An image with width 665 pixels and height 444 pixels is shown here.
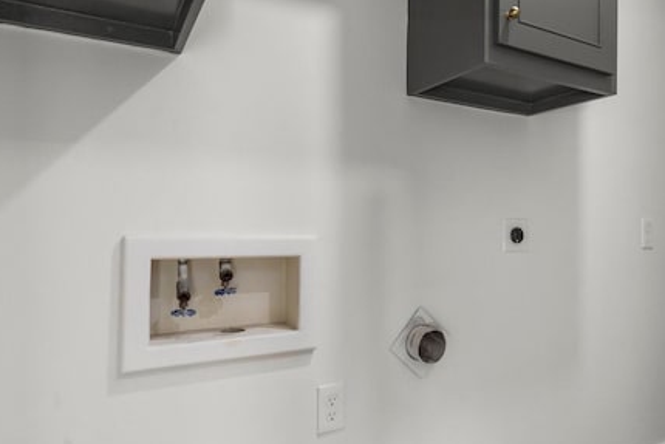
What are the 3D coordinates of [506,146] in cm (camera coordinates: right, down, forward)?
(54, -23, 144)

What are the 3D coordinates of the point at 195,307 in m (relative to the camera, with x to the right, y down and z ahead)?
(-0.29, 0.18, 1.03)

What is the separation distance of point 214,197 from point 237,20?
39 cm

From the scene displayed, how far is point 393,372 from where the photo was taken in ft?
4.01

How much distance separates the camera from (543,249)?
150 cm

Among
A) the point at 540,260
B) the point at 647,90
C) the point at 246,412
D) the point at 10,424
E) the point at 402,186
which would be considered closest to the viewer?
the point at 10,424

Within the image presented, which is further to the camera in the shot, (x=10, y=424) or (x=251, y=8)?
(x=251, y=8)

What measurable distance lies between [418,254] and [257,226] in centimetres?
46

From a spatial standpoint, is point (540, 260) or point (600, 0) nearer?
point (600, 0)

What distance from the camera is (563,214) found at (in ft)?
5.09

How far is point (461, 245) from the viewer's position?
4.41ft

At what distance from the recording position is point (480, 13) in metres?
1.02

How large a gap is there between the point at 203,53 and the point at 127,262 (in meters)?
0.46

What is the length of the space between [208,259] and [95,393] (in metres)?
0.33

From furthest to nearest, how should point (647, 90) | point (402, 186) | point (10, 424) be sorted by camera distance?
point (647, 90), point (402, 186), point (10, 424)

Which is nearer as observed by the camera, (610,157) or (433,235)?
(433,235)

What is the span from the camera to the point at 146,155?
3.21 ft

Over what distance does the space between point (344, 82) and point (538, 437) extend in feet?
4.09

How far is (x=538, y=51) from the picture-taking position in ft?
3.45

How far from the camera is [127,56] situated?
3.18ft

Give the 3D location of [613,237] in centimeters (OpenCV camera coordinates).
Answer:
(105, 6, 168)

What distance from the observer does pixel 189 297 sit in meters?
1.00

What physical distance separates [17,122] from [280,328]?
635mm
